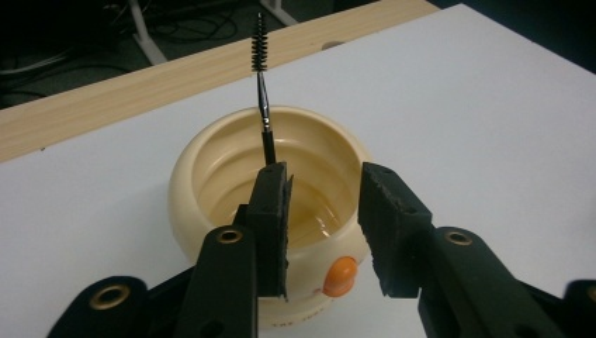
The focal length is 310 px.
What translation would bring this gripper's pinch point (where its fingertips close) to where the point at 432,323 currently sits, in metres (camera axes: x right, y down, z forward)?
(0.020, 0.027, -0.046)

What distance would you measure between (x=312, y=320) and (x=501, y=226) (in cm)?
17.4

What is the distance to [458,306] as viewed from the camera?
5.6 cm

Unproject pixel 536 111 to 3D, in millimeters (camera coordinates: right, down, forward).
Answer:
(267, -64, 339)

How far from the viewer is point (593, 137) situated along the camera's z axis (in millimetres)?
321

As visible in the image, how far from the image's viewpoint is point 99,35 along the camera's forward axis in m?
1.363

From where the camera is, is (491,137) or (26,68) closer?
(491,137)

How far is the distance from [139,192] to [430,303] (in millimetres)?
233

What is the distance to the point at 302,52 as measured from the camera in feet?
1.343

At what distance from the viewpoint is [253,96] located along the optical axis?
1.046 feet

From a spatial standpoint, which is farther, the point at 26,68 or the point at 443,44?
the point at 26,68

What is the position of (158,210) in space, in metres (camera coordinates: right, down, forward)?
(-0.108, 0.032, 0.234)

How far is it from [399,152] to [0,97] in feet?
5.201

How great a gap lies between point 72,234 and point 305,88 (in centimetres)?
24.7

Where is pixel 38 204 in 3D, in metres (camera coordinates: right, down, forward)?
(-0.197, 0.027, 0.230)

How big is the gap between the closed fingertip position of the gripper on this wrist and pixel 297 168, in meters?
0.092

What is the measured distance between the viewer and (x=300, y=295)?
12.5 cm

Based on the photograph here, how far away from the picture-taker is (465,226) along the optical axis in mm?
247

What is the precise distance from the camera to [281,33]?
0.438m

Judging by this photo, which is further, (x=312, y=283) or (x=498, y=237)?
(x=498, y=237)

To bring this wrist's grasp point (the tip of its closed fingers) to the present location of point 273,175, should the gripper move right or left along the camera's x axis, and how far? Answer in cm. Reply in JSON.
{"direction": "left", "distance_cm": 1.7}

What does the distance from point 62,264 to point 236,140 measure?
0.152 meters

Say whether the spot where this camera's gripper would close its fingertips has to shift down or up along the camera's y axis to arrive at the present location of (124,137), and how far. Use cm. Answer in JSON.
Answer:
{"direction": "up", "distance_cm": 3.6}

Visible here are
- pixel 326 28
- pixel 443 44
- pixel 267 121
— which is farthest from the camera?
pixel 326 28

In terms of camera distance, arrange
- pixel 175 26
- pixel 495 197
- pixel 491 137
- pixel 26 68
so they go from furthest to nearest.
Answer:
pixel 175 26 > pixel 26 68 > pixel 491 137 > pixel 495 197

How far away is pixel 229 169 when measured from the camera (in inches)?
7.64

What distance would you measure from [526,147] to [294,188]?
25.1cm
